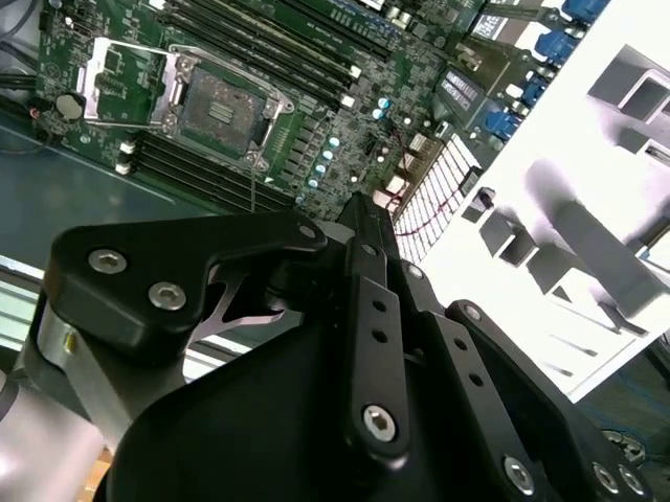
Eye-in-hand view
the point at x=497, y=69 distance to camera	21.6 cm
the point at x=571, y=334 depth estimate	47.2 cm
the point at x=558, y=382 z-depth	51.3 cm
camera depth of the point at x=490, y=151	22.5 cm
